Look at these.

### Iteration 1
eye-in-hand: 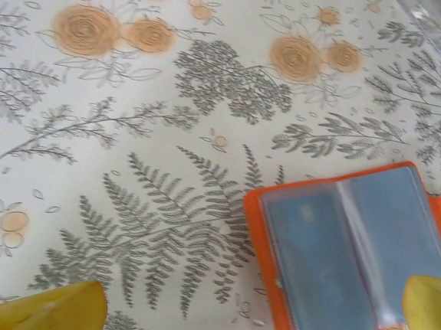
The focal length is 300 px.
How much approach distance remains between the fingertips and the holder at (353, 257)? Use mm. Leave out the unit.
78


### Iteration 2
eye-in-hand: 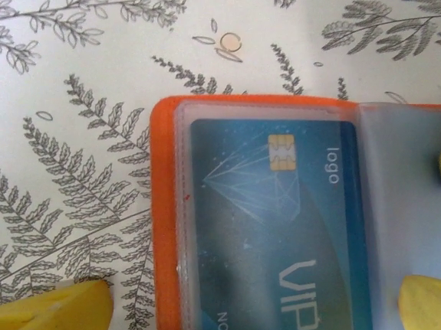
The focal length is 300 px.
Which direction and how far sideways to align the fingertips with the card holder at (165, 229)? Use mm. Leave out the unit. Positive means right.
-26

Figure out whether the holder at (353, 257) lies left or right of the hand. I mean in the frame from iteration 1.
right

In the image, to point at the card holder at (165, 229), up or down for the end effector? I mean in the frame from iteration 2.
up

